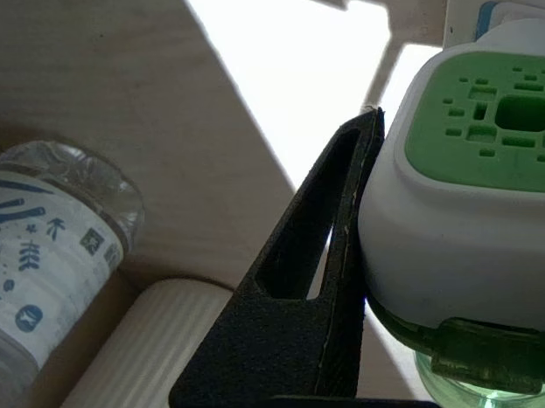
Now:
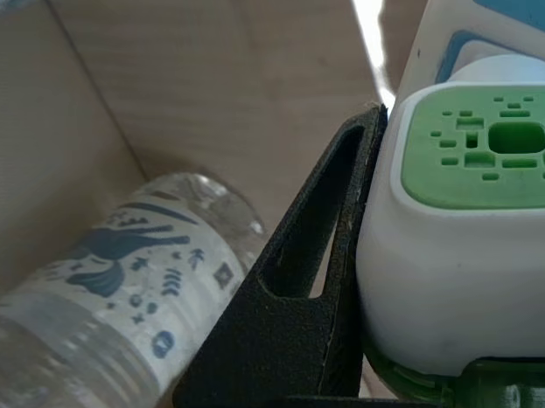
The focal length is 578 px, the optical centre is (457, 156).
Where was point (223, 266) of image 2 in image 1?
[90, 232]
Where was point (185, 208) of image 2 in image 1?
[37, 179]
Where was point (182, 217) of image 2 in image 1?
[34, 188]
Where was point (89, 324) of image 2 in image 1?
out of view
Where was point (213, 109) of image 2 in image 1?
[45, 73]
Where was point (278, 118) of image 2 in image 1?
[116, 76]
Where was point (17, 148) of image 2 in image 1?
out of view
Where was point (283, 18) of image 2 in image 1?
out of view
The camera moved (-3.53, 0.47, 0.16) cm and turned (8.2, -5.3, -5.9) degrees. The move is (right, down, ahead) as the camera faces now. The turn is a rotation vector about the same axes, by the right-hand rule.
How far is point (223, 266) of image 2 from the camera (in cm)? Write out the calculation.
Same point in image 1: (90, 232)
Lens distortion: small
Without the rotation = (90, 232) rotated by (-8.2, 5.3, 5.9) degrees = (144, 277)
Shift in x = 144 - 223 = -79 px
Pixels from centre = 144 - 457 = -313 px
Depth = (focal length * move right - pixels from centre * move ahead) / shift = (578 * (-3.53) - (-313) * 0.16) / (-79) = (-2040.34 - (-50.08)) / (-79) = -1990.26 / (-79) = 25.2 cm
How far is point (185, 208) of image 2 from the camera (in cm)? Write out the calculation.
Same point in image 1: (37, 179)
Lens distortion: small
Without the rotation = (37, 179) rotated by (-8.2, 5.3, 5.9) degrees = (106, 220)
Shift in x = 106 - 185 = -79 px
Pixels from centre = 106 - 457 = -351 px
Depth = (focal length * move right - pixels from centre * move ahead) / shift = (578 * (-3.53) - (-351) * 0.16) / (-79) = (-2040.34 - (-56.16)) / (-79) = -1984.18 / (-79) = 25.1 cm
